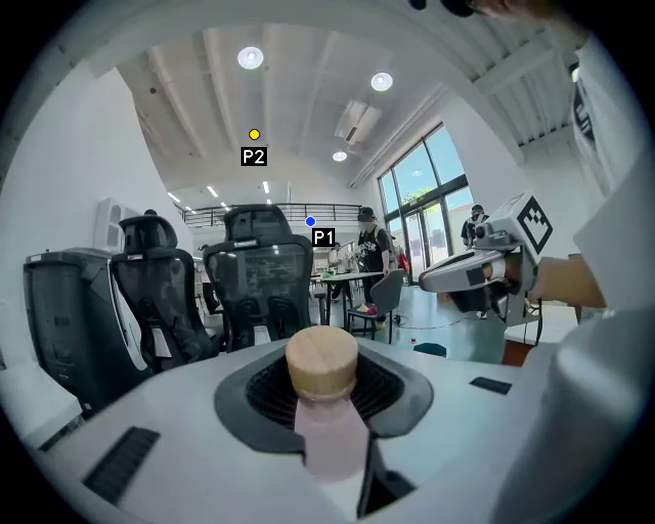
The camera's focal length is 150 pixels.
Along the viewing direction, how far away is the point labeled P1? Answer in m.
roughly 5.70 meters
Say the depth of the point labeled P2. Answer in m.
roughly 4.10 meters
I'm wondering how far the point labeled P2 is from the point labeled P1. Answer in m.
roughly 3.74 meters
